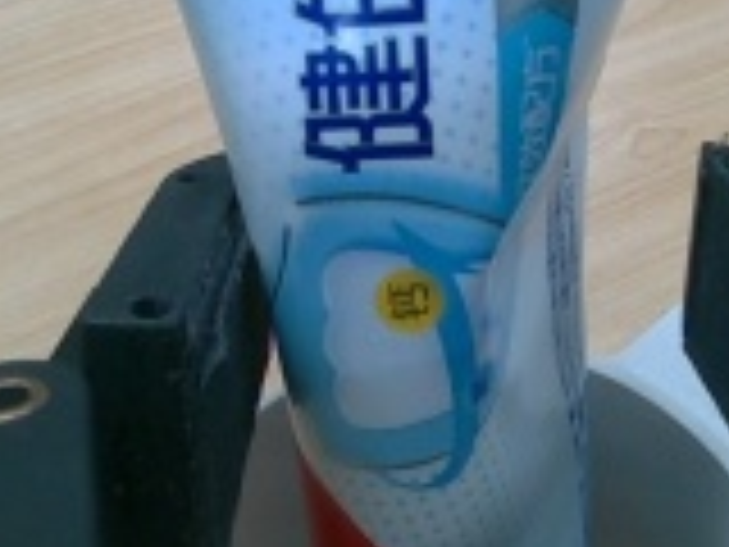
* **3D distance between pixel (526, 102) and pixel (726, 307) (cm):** 3
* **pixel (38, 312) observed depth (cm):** 27
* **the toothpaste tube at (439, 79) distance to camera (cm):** 7
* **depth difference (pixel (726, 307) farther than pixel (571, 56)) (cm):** 2
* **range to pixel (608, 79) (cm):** 32
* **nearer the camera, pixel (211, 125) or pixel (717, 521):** pixel (717, 521)
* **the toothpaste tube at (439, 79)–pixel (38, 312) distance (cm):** 22
